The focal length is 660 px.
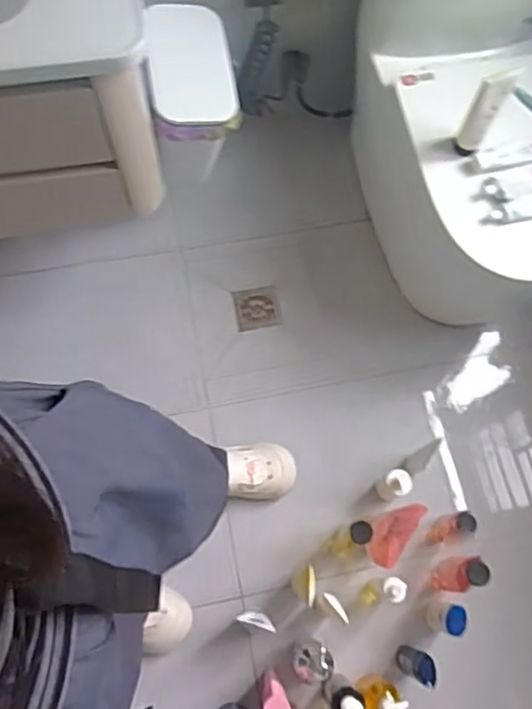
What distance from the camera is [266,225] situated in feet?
5.515

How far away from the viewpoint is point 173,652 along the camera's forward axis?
1.327 meters

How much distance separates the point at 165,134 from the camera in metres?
1.159

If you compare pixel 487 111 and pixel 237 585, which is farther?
pixel 237 585

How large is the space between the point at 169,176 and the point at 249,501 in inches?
30.69

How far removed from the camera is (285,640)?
1.335m

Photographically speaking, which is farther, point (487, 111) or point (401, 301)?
point (401, 301)

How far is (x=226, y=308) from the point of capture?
1556 millimetres

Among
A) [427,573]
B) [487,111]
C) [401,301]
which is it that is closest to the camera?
[487,111]

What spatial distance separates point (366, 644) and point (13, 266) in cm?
111.5

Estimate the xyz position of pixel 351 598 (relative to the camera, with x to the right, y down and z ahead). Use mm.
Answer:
(175, 495, 1352)

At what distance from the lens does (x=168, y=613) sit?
1293 mm

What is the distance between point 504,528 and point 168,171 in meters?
1.109

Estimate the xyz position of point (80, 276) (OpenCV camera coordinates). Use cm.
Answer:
(-43.0, -18.2, 153.2)

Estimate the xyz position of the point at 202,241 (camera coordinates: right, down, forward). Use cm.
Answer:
(-16.2, -29.3, 168.6)

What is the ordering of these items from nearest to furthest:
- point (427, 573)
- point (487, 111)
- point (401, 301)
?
point (487, 111)
point (427, 573)
point (401, 301)

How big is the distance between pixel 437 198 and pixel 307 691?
3.167 feet

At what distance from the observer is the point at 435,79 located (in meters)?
1.237

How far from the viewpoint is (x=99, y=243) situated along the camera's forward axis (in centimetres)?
155.6

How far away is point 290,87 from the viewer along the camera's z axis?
1496 millimetres

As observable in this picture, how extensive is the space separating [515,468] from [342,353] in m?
0.468

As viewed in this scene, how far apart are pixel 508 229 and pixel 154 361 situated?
80.8 centimetres
